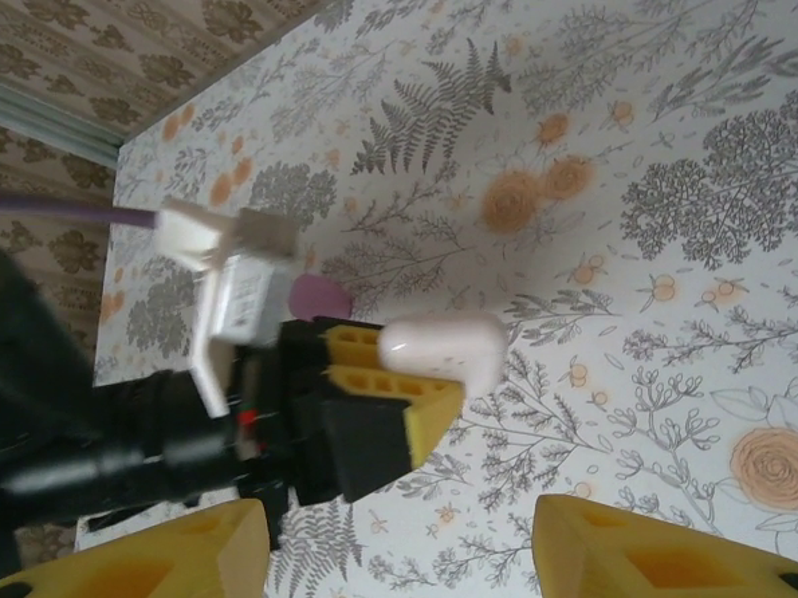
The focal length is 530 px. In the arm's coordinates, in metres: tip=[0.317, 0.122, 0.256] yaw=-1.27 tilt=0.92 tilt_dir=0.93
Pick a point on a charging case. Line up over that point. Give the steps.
Charging case: at (443, 350)
Spot straight below the gripper: (675, 476)
Gap right in the picture ~ -0.058 m
Gap up in the picture ~ 0.057 m
Picture right, in the arm's axes = (cos(yaw), sin(yaw)) = (cos(-1.27), sin(-1.27)) = (0.296, -0.955)
Picture up, in the arm's axes = (-sin(yaw), cos(yaw)) = (0.955, 0.296)
Move = gap right * picture right + gap up * picture up = -0.058 * (0.296, -0.955) + 0.057 * (0.955, 0.296) = (0.037, 0.072) m
Target = tip + move = (0.317, 0.122) + (0.037, 0.072) = (0.354, 0.194) m
Length of the move = sqrt(0.037**2 + 0.072**2) = 0.081 m
Lined up before the move (within 0.02 m)? 0.081 >= 0.02, so no
